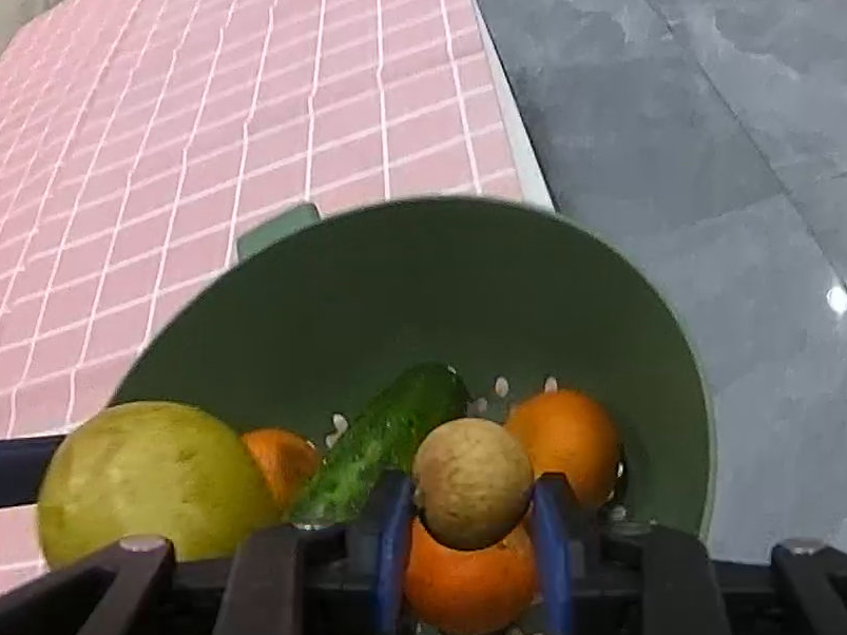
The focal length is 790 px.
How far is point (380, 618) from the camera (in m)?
0.09
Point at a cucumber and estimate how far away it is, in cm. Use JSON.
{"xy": [383, 439], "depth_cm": 25.3}
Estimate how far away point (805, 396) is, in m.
0.71
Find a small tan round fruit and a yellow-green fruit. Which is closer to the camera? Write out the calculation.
Small tan round fruit: pixel (472, 472), depth ≈ 13.6 cm
Yellow-green fruit: pixel (143, 467), depth ≈ 16.1 cm
Comparison: 13.6 < 16.1
Answer: small tan round fruit
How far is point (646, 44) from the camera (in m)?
1.14
